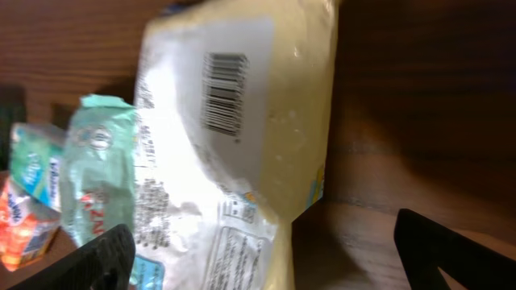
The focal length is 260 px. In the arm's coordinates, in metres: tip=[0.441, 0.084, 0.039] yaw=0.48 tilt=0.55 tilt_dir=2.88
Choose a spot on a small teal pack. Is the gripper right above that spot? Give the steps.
Small teal pack: pixel (97, 166)
Spot straight below the gripper: (255, 239)
Offset right in the picture ≈ -0.107 m
Offset up in the picture ≈ 0.017 m
Picture right, in the arm's axes = (cos(yaw), sin(yaw)) = (cos(0.48), sin(0.48)) = (0.887, 0.462)
Picture up, in the arm's axes = (-sin(yaw), cos(yaw)) = (-0.462, 0.887)
Move = offset right × picture right + offset up × picture up = -0.107 × (0.887, 0.462) + 0.017 × (-0.462, 0.887) = (-0.103, -0.034) m
Target = tip + move = (0.441, 0.084) + (-0.103, -0.034) = (0.338, 0.050) m
Length of the move = √((-0.103)² + (-0.034)²) = 0.108 m
Lined up (within 0.02 m)? 0.108 ≥ 0.02, so no
